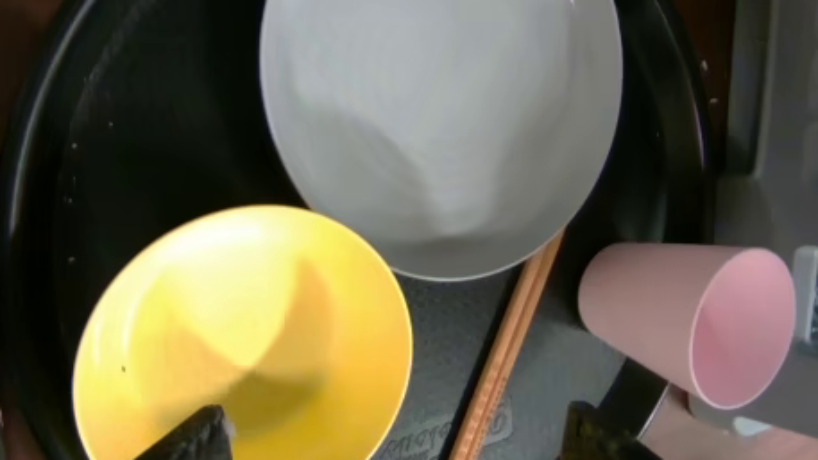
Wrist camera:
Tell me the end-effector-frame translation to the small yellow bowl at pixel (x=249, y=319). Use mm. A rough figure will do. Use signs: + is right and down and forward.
(-62, +70, +135)
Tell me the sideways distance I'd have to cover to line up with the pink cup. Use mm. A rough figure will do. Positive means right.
+130
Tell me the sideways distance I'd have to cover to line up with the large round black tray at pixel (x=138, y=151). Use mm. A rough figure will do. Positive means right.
-100
